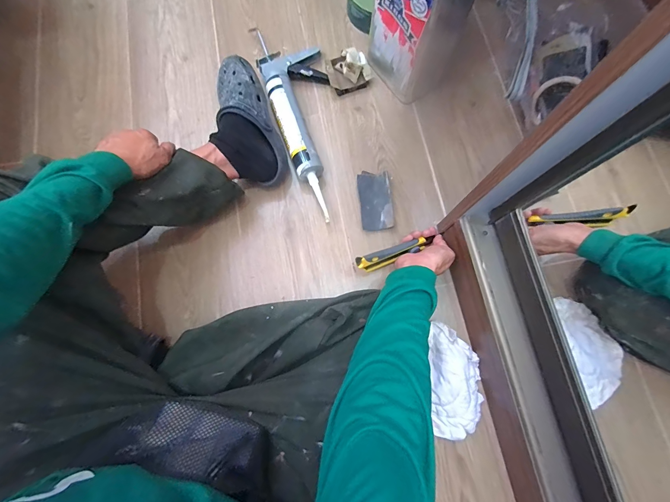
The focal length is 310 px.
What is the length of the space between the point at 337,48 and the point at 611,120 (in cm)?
59.9

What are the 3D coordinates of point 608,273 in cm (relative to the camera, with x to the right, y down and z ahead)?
(41.0, 3.3, 46.7)

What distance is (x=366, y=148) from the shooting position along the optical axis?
2.126 ft

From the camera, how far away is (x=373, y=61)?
2.215ft

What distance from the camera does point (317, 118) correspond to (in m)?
0.664

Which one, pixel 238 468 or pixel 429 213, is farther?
pixel 429 213

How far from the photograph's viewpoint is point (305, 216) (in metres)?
0.614

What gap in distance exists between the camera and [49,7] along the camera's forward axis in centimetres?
74.7

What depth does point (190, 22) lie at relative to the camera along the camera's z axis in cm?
71.8

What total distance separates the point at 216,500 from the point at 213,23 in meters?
0.900

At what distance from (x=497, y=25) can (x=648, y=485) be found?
936 mm

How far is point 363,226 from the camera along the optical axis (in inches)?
23.75

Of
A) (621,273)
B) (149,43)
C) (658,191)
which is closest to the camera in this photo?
(621,273)

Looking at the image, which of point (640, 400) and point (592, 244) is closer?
point (592, 244)

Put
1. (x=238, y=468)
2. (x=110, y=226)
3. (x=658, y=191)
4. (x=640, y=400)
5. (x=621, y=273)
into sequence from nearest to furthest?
(x=238, y=468) → (x=110, y=226) → (x=621, y=273) → (x=640, y=400) → (x=658, y=191)

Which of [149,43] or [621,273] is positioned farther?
[149,43]

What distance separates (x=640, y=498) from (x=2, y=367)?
933 mm

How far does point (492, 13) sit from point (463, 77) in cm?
19.3

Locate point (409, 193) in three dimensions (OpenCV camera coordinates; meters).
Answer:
(0.151, -0.116, 0.627)

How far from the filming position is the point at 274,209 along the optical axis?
618 mm

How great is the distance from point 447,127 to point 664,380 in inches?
23.80

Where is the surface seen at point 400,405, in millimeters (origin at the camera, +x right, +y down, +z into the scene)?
(62, 148, 295)

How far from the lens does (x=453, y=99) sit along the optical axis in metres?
0.675
